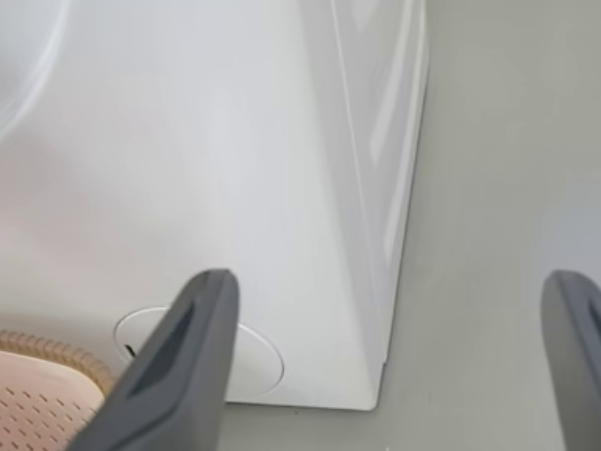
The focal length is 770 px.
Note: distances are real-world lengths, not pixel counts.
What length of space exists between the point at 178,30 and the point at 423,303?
30.9 centimetres

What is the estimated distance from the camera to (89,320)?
44.0 centimetres

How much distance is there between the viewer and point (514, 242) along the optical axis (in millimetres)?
553

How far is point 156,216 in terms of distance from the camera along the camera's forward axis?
36.2 cm

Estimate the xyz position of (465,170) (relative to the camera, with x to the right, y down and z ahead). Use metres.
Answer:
(0.134, -0.044, 0.605)

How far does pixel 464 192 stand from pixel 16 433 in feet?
1.144

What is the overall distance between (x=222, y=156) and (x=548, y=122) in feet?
1.294

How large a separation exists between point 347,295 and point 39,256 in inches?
6.23

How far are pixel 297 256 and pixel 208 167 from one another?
0.064 meters

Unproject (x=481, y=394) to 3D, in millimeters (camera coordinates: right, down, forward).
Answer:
(114, 105, 480)

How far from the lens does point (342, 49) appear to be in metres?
0.316

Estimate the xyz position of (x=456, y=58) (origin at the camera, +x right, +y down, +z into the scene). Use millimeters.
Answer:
(149, -159, 707)

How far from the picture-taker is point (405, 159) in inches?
21.27

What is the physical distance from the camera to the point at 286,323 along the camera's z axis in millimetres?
408

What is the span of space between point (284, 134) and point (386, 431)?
0.241 metres

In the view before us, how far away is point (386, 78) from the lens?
439 millimetres

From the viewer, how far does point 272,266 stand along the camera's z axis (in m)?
0.372

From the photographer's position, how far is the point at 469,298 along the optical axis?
1.735ft
